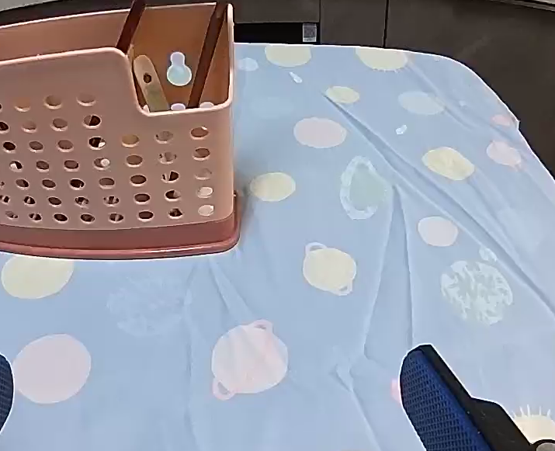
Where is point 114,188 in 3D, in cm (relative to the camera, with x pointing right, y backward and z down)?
(-9.5, -27.1, -2.2)

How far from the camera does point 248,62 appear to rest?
50.4 cm

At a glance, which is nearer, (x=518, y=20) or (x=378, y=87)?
(x=378, y=87)

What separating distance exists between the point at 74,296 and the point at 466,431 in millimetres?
254

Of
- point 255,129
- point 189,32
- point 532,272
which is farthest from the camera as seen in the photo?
point 255,129

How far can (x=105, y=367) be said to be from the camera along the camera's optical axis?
0.246 metres

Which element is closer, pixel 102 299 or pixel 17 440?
pixel 17 440

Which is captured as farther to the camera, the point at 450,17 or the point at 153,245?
the point at 450,17

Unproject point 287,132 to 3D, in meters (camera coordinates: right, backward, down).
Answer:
(0.010, -0.415, -0.081)

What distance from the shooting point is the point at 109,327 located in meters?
0.265

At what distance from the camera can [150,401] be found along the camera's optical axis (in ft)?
0.765

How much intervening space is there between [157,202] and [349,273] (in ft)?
0.415

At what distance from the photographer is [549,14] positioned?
29.91 inches

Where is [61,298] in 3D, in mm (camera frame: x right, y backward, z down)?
(-134, -279, 47)

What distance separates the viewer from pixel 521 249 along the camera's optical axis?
32.0 cm

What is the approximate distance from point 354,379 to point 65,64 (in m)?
0.221

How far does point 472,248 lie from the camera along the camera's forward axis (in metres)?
0.320

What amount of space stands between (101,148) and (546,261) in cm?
30.9

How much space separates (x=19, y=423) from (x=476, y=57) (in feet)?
3.009

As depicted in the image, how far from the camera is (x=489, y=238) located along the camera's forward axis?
1.073ft

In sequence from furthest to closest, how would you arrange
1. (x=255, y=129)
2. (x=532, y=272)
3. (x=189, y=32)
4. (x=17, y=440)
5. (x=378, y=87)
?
1. (x=378, y=87)
2. (x=255, y=129)
3. (x=532, y=272)
4. (x=189, y=32)
5. (x=17, y=440)

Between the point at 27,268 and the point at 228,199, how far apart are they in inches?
5.75

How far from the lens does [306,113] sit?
0.439 metres
